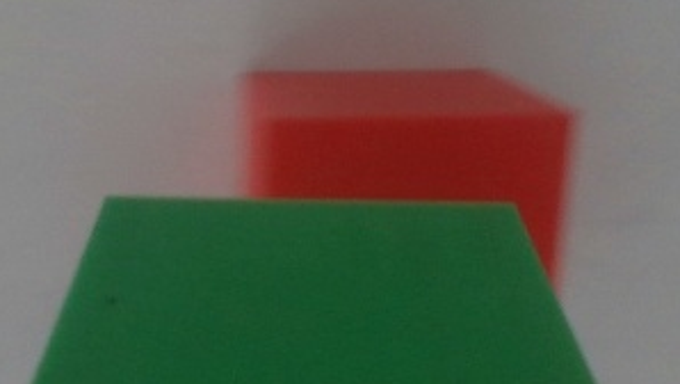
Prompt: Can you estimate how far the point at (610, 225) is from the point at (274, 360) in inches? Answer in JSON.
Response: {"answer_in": 5.6}

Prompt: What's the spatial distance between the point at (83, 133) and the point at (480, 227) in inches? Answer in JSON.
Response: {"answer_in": 4.0}

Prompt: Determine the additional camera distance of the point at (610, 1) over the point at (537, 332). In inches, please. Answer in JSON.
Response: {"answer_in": 4.2}

